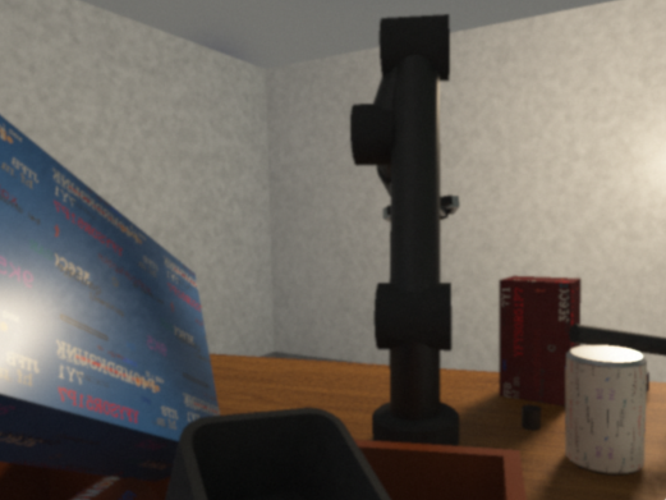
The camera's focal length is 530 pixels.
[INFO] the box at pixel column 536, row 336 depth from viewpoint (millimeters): 679
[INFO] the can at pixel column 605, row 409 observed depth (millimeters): 468
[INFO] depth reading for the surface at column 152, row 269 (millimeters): 410
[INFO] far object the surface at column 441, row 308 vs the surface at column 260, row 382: surface at column 260, row 382
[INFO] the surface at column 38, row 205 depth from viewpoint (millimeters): 312
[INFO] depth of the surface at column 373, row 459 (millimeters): 390
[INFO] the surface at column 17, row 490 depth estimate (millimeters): 443
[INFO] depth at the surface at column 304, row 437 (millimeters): 323
